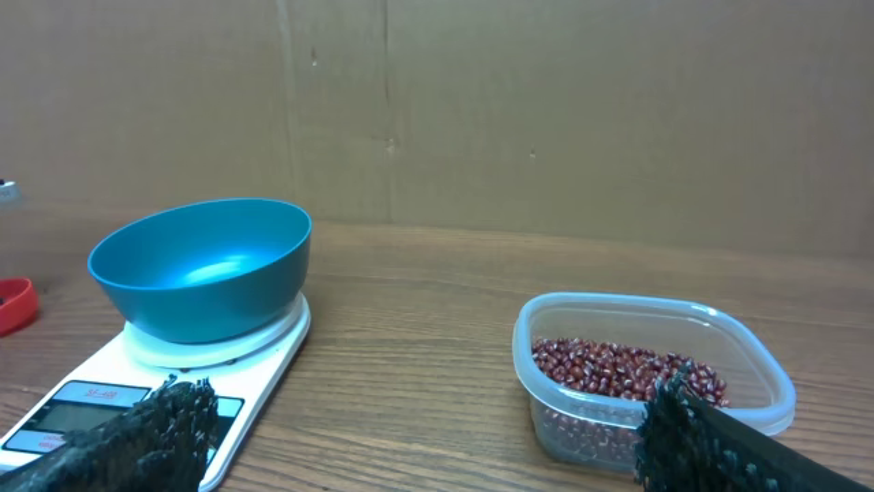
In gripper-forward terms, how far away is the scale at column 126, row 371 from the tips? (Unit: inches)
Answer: 7.5 inches.
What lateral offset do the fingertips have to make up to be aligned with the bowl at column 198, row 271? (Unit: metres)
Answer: Left 0.227 metres.
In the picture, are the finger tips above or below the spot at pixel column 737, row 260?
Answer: Below.
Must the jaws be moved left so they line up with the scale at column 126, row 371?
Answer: Yes.
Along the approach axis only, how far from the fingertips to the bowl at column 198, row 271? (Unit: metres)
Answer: 0.300 metres.
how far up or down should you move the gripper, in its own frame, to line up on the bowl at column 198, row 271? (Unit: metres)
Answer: Down 0.128 metres.
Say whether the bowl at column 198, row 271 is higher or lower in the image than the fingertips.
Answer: Higher.
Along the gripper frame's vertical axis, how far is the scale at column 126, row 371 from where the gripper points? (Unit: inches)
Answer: Down 6.1 inches.
